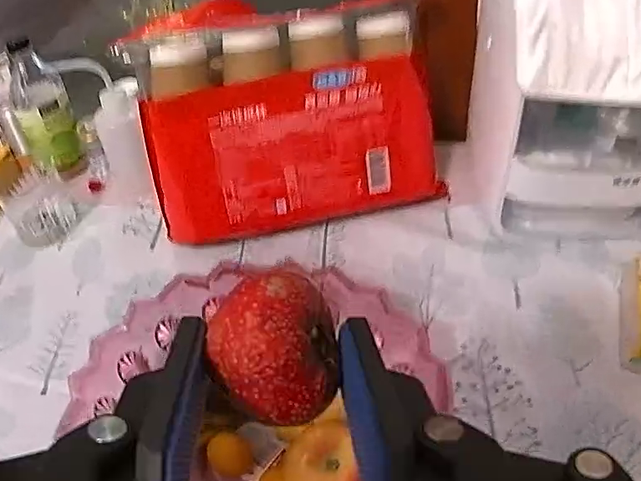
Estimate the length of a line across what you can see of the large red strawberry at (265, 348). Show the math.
True size ≈ 3.0 cm
Opposite edges: (207, 357), (335, 339)
Apparent size = √((335 - 207)² + (357 - 339)²) = 129 px
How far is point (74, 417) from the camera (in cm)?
32.8
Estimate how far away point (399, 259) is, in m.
0.49
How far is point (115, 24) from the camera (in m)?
0.63
